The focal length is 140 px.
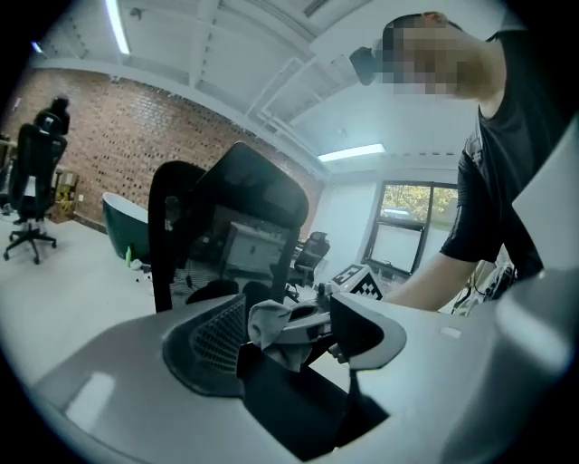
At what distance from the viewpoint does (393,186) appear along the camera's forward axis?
2.306m

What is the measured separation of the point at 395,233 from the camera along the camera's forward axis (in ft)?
7.063

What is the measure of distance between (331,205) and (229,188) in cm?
297.4

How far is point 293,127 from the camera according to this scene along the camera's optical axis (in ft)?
6.783

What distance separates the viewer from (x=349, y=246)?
2.457 metres

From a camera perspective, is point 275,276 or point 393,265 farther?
point 393,265

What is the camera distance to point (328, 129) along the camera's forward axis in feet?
6.504

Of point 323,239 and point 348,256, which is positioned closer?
point 323,239

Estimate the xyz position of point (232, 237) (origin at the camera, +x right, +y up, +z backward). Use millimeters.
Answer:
(-160, -22, -361)

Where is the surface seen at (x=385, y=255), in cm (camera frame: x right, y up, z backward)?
(178.1, -46.6, -221.9)

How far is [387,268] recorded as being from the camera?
212.5 centimetres

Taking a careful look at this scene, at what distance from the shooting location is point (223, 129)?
1856 millimetres

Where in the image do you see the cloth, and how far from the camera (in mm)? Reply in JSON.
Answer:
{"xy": [267, 323], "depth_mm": 163}

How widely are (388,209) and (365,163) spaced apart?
1053 mm

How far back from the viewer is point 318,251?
1.998m

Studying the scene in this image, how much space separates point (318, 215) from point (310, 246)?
1.325m

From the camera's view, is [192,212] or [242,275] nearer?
[192,212]

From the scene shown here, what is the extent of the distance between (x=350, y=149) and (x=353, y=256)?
1799 millimetres
